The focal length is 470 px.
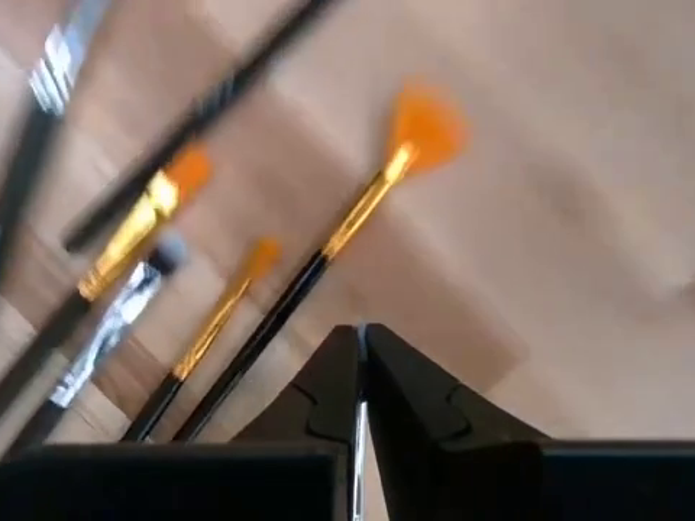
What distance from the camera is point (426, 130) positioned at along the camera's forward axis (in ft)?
0.425

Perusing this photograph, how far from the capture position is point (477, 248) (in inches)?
5.24

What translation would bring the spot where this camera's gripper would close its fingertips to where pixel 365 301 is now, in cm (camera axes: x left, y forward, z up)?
(-0.1, 1.9, 0.7)

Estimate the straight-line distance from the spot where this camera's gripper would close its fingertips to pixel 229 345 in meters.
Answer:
0.038

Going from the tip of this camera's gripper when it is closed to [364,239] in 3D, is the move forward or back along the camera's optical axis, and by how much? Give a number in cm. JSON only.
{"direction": "forward", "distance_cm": 1.9}

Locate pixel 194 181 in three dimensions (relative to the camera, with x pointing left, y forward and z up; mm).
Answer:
(40, 120, 21)

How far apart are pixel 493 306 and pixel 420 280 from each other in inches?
0.88

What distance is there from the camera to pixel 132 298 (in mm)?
117

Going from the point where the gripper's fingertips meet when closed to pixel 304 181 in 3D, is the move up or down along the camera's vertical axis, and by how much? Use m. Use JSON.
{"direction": "up", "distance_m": 0.040}

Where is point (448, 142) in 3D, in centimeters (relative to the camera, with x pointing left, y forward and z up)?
(-2.7, 13.1, 3.3)

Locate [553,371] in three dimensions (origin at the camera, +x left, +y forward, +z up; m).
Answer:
(-0.059, 0.138, -0.032)

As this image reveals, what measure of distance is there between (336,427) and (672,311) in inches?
5.02

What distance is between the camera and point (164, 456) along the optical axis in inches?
1.33

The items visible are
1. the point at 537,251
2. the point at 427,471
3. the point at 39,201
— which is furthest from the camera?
the point at 537,251

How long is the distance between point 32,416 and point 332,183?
99 mm

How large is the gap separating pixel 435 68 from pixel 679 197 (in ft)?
0.268

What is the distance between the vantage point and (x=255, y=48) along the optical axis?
4.81 inches

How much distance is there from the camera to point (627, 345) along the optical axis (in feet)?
0.462

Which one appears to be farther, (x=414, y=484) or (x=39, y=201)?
(x=39, y=201)

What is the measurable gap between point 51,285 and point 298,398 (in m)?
0.085

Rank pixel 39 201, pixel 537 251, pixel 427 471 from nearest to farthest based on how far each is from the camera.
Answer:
pixel 427 471, pixel 39 201, pixel 537 251

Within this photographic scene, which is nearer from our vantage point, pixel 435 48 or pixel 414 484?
pixel 414 484

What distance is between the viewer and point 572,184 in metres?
0.137

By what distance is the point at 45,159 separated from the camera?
4.53 inches

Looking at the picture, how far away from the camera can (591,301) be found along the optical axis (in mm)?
139

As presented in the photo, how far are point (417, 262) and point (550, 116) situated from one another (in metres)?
0.056

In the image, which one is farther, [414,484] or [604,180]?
[604,180]
